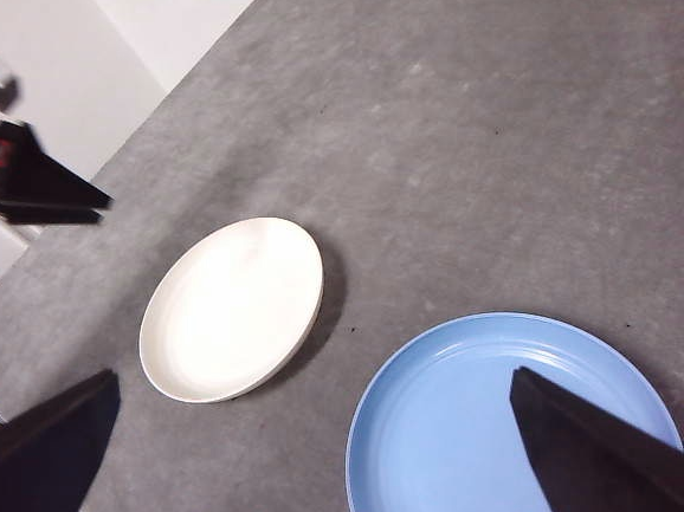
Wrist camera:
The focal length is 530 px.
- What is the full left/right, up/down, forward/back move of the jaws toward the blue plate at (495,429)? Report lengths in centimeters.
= right: 11.9 / down: 16.4 / forward: 18.6
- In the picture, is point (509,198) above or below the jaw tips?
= above
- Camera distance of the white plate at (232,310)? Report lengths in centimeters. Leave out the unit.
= 52.6
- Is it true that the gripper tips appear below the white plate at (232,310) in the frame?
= yes
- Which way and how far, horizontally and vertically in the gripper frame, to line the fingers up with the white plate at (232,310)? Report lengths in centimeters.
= left: 8.1 / down: 16.7
